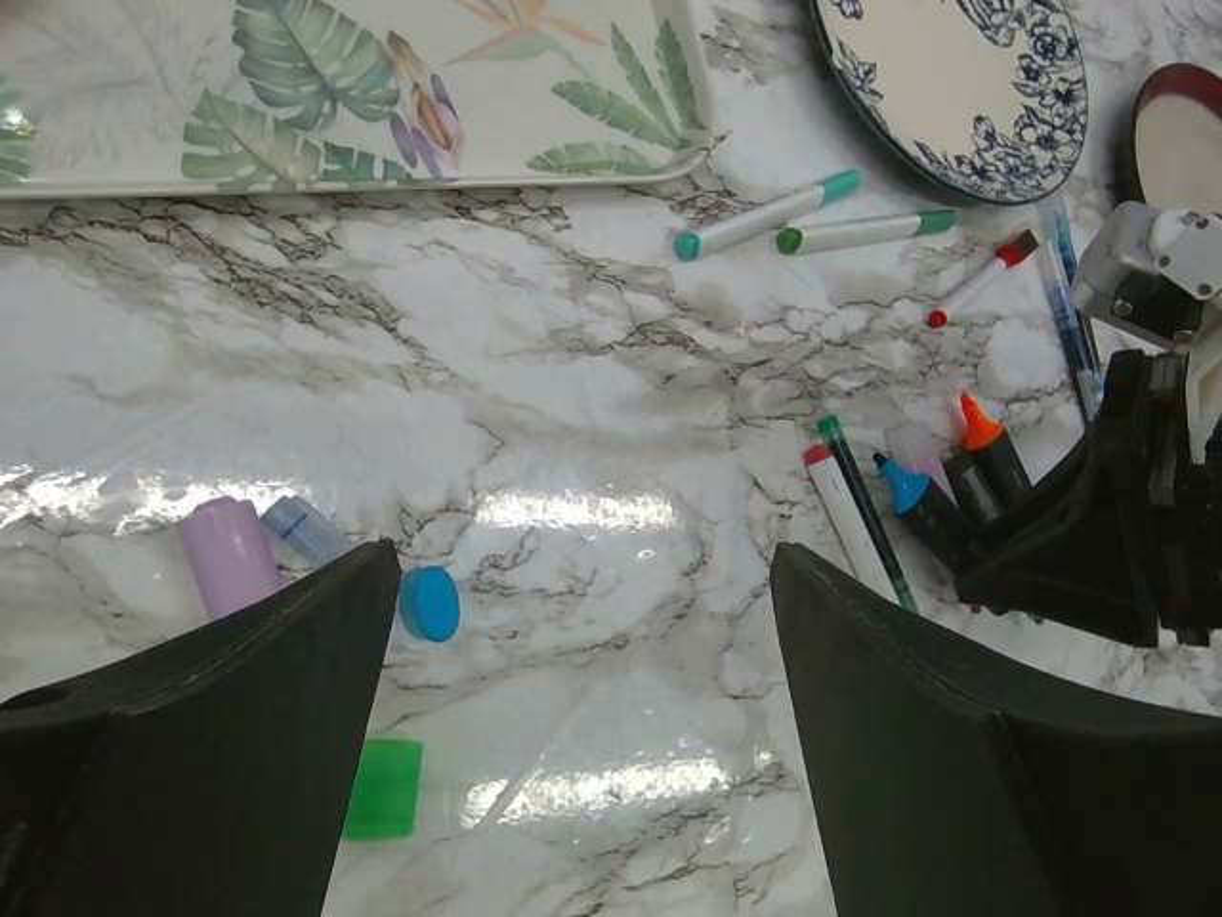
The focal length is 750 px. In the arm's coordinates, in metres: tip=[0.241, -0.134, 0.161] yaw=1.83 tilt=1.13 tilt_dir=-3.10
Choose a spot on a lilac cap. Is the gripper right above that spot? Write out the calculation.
Lilac cap: pixel (222, 535)
Spot straight below the gripper: (455, 590)
Error right in the picture ~ -0.074 m
Error up in the picture ~ 0.017 m
Picture right, in the arm's axes = (cos(yaw), sin(yaw)) = (cos(1.83), sin(1.83)) = (-0.256, 0.967)
Picture up, in the arm's axes = (-sin(yaw), cos(yaw)) = (-0.967, -0.256)
Move = error right * picture right + error up * picture up = -0.074 * (-0.256, 0.967) + 0.017 * (-0.967, -0.256) = (0.003, -0.076) m
New position = tip + move = (0.241, -0.134) + (0.003, -0.076) = (0.244, -0.210) m
Length of the move = sqrt(0.003**2 + (-0.076)**2) = 0.076 m
Lined up (within 0.02 m)? 0.076 >= 0.02, so no
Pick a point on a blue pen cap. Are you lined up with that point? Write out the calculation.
Blue pen cap: pixel (430, 610)
Spot straight below the gripper: (455, 590)
Error right in the picture ~ -0.008 m
Error up in the picture ~ -0.007 m
Picture right, in the arm's axes = (cos(yaw), sin(yaw)) = (cos(1.83), sin(1.83)) = (-0.256, 0.967)
Picture up, in the arm's axes = (-sin(yaw), cos(yaw)) = (-0.967, -0.256)
Move = error right * picture right + error up * picture up = -0.008 * (-0.256, 0.967) + (-0.007) * (-0.967, -0.256) = (0.009, -0.006) m
New position = tip + move = (0.241, -0.134) + (0.009, -0.006) = (0.250, -0.140) m
Length of the move = sqrt(0.009**2 + (-0.006)**2) = 0.011 m
Lined up (within 0.02 m)? 0.011 < 0.02, so yes
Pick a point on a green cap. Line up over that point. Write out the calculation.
Green cap: pixel (379, 807)
Spot straight below the gripper: (455, 590)
Error right in the picture ~ -0.019 m
Error up in the picture ~ -0.072 m
Picture right, in the arm's axes = (cos(yaw), sin(yaw)) = (cos(1.83), sin(1.83)) = (-0.256, 0.967)
Picture up, in the arm's axes = (-sin(yaw), cos(yaw)) = (-0.967, -0.256)
Move = error right * picture right + error up * picture up = -0.019 * (-0.256, 0.967) + (-0.072) * (-0.967, -0.256) = (0.074, 0.000) m
New position = tip + move = (0.241, -0.134) + (0.074, 0.000) = (0.315, -0.134) m
Length of the move = sqrt(0.074**2 + 0.000**2) = 0.074 m
Lined up already (within 0.02 m)? 0.074 >= 0.02, so no
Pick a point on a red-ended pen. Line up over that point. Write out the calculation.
Red-ended pen: pixel (1012, 253)
Spot straight below the gripper: (455, 590)
Error right in the picture ~ 0.320 m
Error up in the picture ~ 0.199 m
Picture right, in the arm's axes = (cos(yaw), sin(yaw)) = (cos(1.83), sin(1.83)) = (-0.256, 0.967)
Picture up, in the arm's axes = (-sin(yaw), cos(yaw)) = (-0.967, -0.256)
Move = error right * picture right + error up * picture up = 0.320 * (-0.256, 0.967) + 0.199 * (-0.967, -0.256) = (-0.274, 0.258) m
New position = tip + move = (0.241, -0.134) + (-0.274, 0.258) = (-0.033, 0.124) m
Length of the move = sqrt((-0.274)**2 + 0.258**2) = 0.376 m
Lined up already (within 0.02 m)? 0.376 >= 0.02, so no
